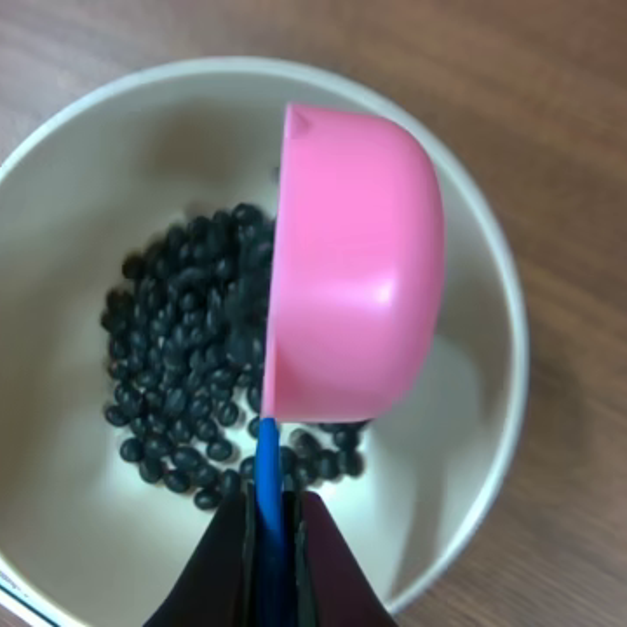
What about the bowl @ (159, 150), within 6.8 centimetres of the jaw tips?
No
